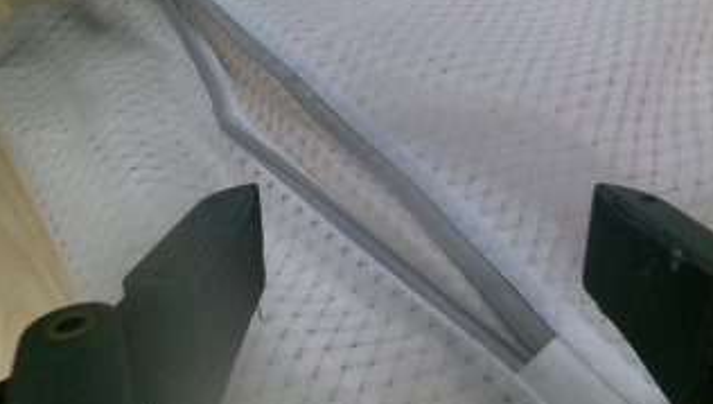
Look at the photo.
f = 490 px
The distance from the zipper tape at pixel (447, 253) to the spot at pixel (389, 10) is 117 mm.
The camera sees the zipper tape at pixel (447, 253) at a depth of 147 mm.
In the comparison between the spot at pixel (389, 10) and the spot at pixel (517, 384), the closer to the camera is the spot at pixel (517, 384).
The depth of the spot at pixel (517, 373) is 131 mm.
